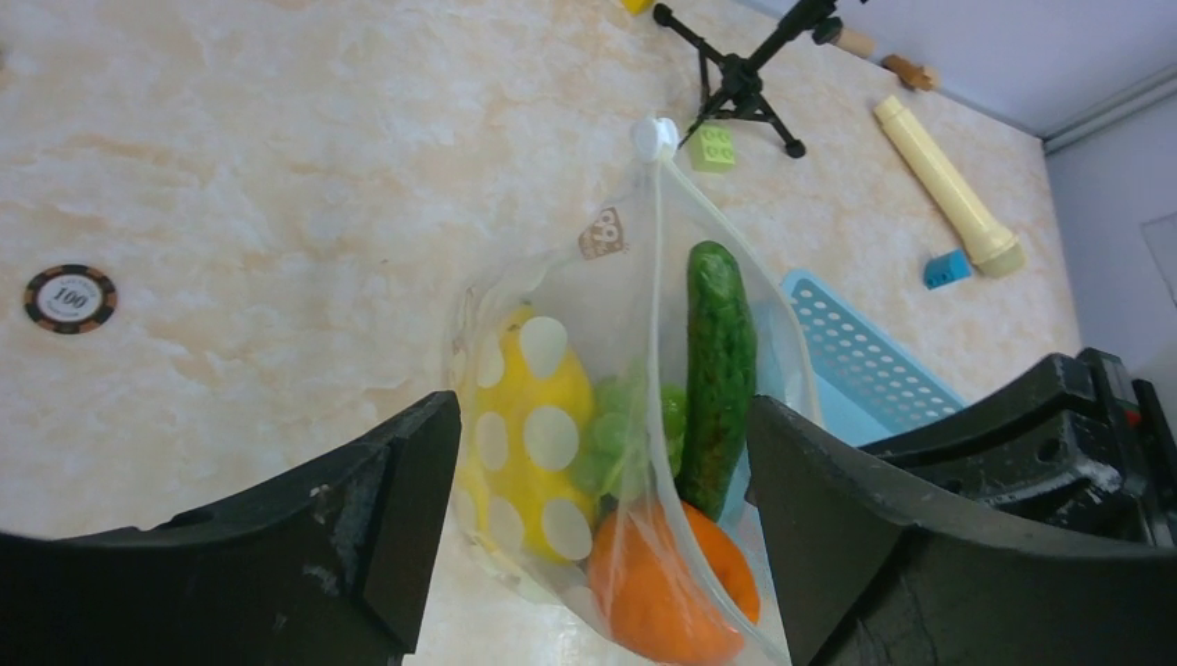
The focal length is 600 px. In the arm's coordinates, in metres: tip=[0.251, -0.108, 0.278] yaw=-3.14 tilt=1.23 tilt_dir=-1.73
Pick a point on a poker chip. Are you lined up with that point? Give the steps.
Poker chip: at (71, 294)
Going straight down, the gripper lands at: (424, 485)
Gap right in the picture ≈ -0.201 m
Gap up in the picture ≈ 0.093 m
Picture right, in the arm's axes = (cos(yaw), sin(yaw)) = (cos(-3.14), sin(-3.14)) = (-1.000, -0.002)
Picture up, in the arm's axes = (-sin(yaw), cos(yaw)) = (0.002, -1.000)
Move = gap right × picture right + gap up × picture up = -0.201 × (-1.000, -0.002) + 0.093 × (0.002, -1.000) = (0.201, -0.093) m
Goal = tip + move = (0.251, -0.108) + (0.201, -0.093) = (0.452, -0.201) m
Length of the move = √(0.201² + (-0.093)²) = 0.221 m
Lined up (within 0.02 m)? 0.221 ≥ 0.02, so no
